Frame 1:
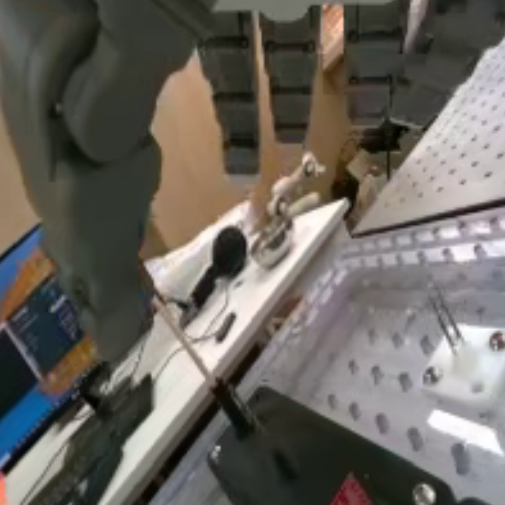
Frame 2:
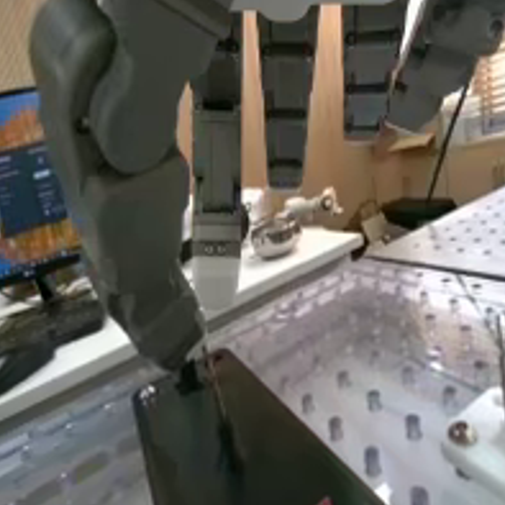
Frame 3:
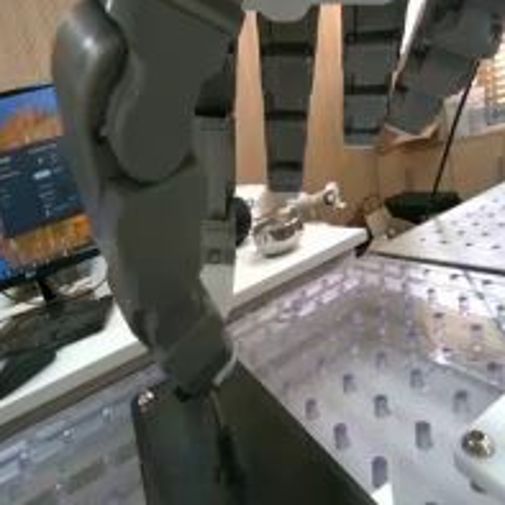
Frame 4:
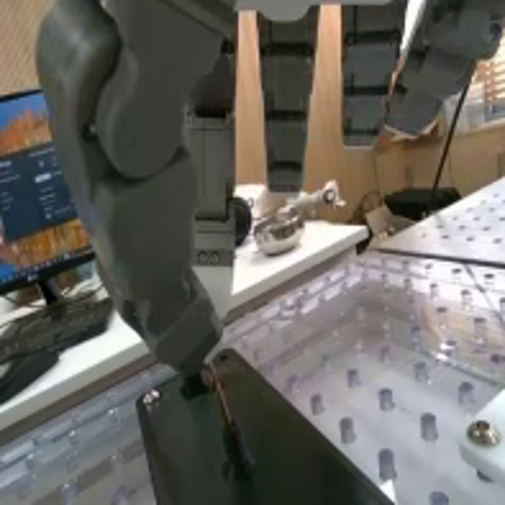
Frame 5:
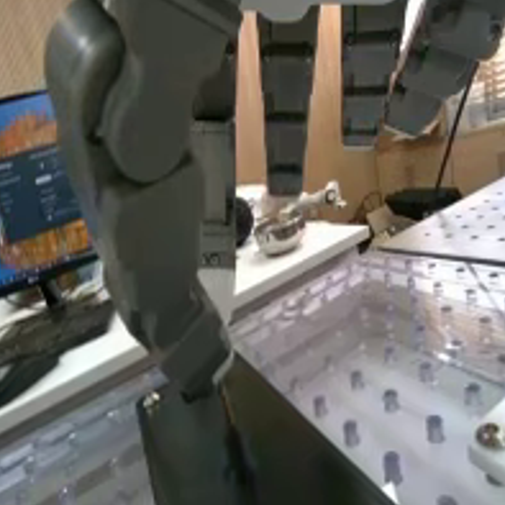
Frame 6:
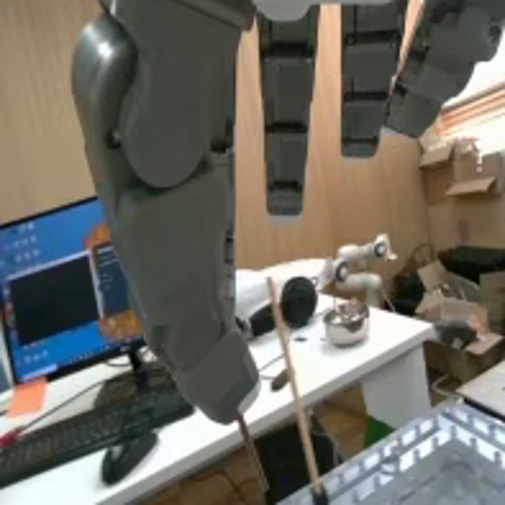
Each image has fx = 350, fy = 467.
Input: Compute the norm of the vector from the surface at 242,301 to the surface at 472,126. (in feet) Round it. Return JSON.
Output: {"answer_ft": 9}
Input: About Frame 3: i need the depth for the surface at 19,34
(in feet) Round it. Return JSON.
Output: {"answer_ft": 8}
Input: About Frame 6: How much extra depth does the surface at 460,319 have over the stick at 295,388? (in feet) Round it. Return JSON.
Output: {"answer_ft": 6}
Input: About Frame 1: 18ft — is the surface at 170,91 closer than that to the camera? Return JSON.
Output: {"answer": true}
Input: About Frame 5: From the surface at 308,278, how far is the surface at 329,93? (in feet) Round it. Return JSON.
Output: {"answer_ft": 9}
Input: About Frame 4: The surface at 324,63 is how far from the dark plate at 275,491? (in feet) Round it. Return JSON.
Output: {"answer_ft": 11}
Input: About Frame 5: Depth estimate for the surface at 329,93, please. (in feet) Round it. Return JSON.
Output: {"answer_ft": 10}
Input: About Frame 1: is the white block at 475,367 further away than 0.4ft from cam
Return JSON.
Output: {"answer": true}
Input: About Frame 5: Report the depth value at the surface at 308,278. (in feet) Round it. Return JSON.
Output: {"answer_ft": 2}
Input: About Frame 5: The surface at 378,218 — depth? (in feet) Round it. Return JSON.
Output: {"answer_ft": 8}
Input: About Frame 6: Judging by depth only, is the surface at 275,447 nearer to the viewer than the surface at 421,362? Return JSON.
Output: {"answer": false}
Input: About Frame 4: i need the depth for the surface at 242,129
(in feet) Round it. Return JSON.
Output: {"answer_ft": 9}
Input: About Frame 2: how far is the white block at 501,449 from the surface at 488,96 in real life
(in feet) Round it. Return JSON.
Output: {"answer_ft": 10}
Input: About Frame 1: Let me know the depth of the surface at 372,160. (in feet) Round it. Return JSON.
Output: {"answer_ft": 9}
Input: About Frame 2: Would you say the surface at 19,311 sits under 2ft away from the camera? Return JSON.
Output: {"answer": false}
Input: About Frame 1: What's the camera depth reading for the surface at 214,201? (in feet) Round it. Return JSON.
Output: {"answer_ft": 9}
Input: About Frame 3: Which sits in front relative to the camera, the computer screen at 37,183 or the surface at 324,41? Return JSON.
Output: {"answer": "computer screen at 37,183"}
